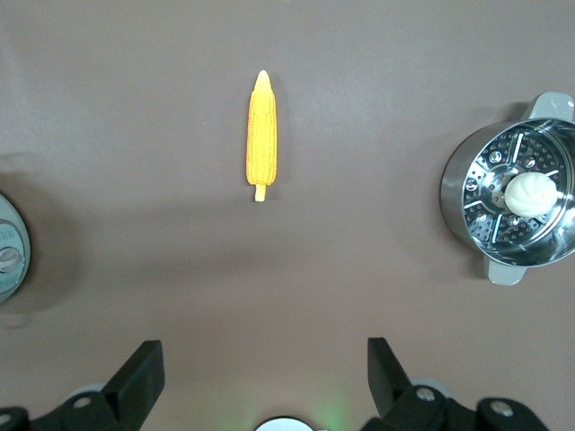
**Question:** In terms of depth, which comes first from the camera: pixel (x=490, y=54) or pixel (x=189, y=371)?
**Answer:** Pixel (x=490, y=54)

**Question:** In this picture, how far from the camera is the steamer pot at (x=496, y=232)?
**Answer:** Approximately 613 mm

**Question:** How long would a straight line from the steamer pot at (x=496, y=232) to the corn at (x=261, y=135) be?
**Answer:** Approximately 444 mm

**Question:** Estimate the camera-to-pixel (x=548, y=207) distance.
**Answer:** Approximately 560 mm

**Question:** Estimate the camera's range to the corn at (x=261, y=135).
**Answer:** Approximately 546 mm

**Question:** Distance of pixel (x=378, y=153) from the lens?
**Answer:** Approximately 593 mm

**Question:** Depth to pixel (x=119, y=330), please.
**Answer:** Approximately 657 mm

